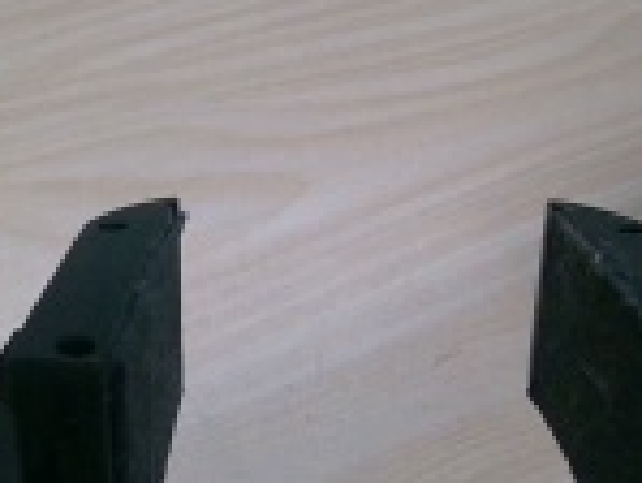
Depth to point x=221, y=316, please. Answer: Maybe 21.5cm.
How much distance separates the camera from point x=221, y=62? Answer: Its depth is about 26.5cm.
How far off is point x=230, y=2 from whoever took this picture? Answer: That's 28.2cm.
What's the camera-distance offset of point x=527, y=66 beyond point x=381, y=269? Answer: Just about 6.1cm.
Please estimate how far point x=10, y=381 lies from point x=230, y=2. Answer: Roughly 22.0cm in a straight line.
